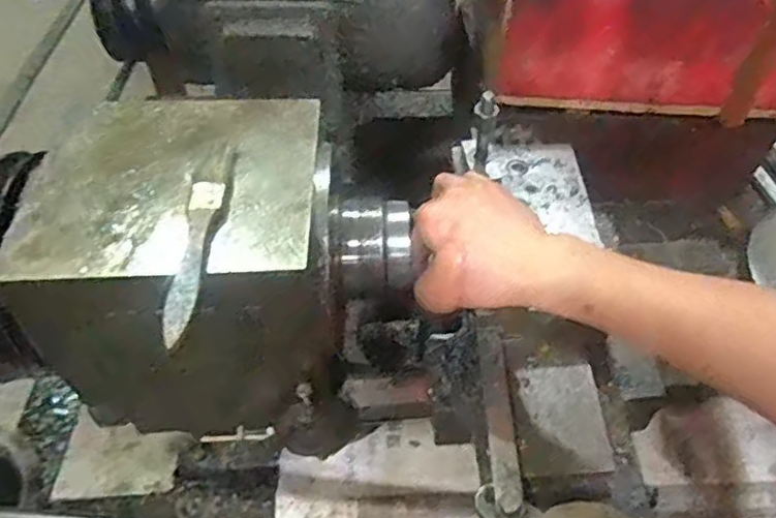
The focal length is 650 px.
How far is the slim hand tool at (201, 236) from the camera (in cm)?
38.0
